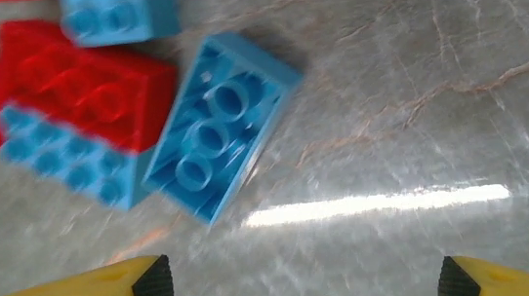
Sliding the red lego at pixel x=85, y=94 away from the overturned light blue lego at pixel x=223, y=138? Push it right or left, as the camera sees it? Left
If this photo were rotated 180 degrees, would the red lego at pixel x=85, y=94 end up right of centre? Yes
